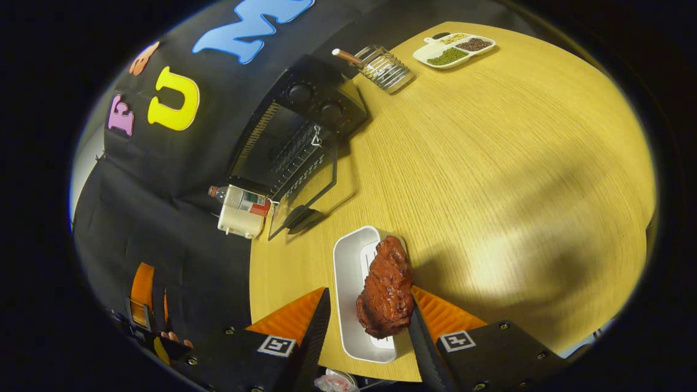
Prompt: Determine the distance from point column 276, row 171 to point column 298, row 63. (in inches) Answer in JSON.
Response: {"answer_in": 13.1}

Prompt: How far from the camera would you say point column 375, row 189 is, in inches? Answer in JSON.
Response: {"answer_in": 10.2}

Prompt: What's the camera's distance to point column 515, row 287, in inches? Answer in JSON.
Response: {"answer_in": 3.4}

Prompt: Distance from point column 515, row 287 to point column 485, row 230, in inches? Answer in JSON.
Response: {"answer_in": 2.4}

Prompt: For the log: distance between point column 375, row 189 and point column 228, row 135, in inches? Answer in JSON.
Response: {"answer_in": 28.9}

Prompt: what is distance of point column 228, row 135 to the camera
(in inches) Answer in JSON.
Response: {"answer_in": 26.6}

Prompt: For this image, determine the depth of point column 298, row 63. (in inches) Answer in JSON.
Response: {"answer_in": 10.2}

